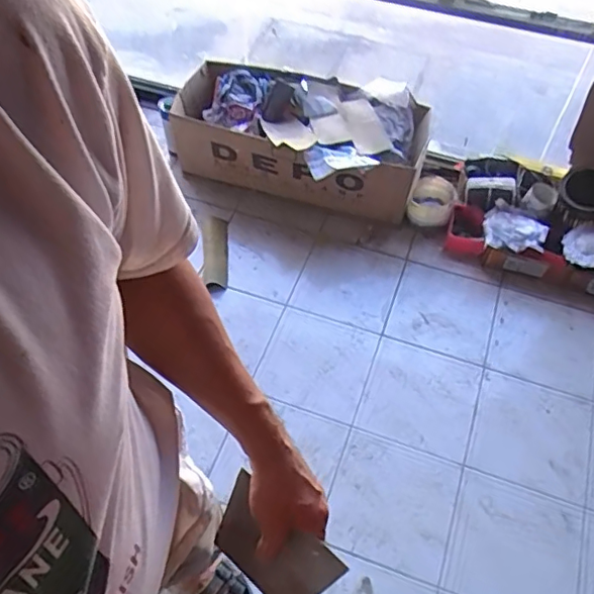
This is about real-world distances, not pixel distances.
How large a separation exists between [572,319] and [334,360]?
0.702 metres

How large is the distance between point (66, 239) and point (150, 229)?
0.133m

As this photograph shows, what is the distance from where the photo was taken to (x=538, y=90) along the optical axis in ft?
8.187

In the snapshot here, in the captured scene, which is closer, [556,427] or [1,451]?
[1,451]

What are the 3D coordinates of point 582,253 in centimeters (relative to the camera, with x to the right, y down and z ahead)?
(83.1, -12.8, 167.3)

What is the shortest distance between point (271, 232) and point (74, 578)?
61.61 inches

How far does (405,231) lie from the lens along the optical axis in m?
1.842

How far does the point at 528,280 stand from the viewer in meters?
1.741

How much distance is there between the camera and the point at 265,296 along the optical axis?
5.680 feet

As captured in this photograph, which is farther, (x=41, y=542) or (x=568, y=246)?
(x=568, y=246)

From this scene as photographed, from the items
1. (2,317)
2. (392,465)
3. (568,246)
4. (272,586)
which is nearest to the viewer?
(2,317)

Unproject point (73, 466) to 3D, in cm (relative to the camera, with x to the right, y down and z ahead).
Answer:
(-10.9, 8.3, 28.0)

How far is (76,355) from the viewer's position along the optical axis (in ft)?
0.878

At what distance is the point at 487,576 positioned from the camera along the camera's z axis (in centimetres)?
129.0

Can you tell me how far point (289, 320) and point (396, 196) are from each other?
0.521m

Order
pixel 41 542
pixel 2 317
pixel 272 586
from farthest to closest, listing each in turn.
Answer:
pixel 272 586 > pixel 41 542 > pixel 2 317

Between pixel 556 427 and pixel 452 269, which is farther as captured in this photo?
pixel 452 269

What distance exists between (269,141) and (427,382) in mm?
822

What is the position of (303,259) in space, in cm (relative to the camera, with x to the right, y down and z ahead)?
(2.0, -11.7, 177.3)

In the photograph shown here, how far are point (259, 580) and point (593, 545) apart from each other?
1076 mm

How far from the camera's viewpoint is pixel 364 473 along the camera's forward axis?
4.734 feet

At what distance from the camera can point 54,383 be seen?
257 millimetres

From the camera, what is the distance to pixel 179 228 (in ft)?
1.321
